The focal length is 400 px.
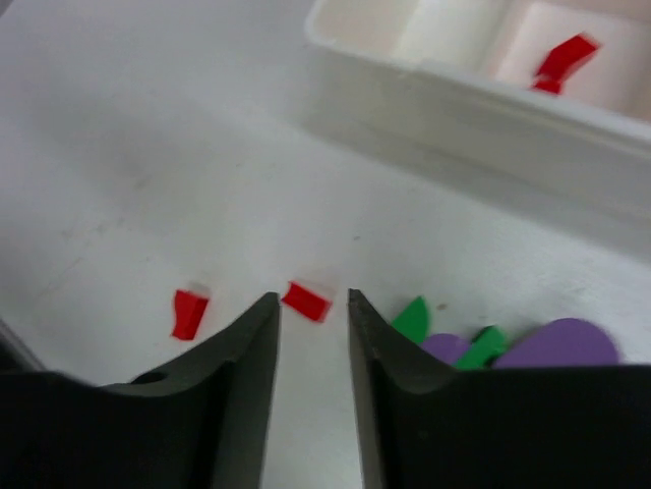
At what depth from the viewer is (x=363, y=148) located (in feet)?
0.93

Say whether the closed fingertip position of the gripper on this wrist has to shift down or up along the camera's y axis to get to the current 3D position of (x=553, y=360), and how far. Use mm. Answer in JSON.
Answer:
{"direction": "down", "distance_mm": 36}

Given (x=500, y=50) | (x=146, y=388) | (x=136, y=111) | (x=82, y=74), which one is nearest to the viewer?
(x=146, y=388)

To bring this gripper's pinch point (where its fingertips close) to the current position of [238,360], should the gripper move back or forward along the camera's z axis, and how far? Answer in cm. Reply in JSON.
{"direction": "back", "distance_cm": 6.5}

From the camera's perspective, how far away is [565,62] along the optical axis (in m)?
0.24

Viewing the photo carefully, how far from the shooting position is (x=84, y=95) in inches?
14.33

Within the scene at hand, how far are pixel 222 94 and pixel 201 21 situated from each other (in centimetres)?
8.0

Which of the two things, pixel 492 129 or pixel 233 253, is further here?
pixel 233 253

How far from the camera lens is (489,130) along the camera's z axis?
0.21 meters

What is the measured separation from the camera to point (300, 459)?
250 millimetres

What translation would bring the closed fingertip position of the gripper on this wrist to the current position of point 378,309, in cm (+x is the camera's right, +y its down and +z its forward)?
(3.8, 2.0, 10.9)

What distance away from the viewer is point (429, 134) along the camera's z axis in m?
0.25

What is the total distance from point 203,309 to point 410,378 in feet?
0.78

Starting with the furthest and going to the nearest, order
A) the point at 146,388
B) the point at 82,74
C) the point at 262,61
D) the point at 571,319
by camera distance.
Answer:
1. the point at 82,74
2. the point at 262,61
3. the point at 571,319
4. the point at 146,388

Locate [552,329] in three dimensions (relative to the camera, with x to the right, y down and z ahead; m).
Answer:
(0.114, 0.042, 0.202)

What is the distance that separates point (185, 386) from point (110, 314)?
28.3cm

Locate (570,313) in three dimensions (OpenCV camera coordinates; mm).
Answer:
(140, 38, 230)

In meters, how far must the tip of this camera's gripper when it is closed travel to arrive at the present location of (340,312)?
0.12

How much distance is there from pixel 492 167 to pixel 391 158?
0.07m

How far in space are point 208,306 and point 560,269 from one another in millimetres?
232

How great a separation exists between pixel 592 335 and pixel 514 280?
0.181ft

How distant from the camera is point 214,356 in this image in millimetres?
87

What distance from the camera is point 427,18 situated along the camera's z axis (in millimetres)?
292

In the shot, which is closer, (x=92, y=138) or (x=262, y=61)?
(x=262, y=61)

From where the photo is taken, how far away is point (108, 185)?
1.096 feet

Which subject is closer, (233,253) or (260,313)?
(260,313)

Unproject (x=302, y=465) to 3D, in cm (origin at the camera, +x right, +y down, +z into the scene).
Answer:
(-1.6, 13.6, 24.9)
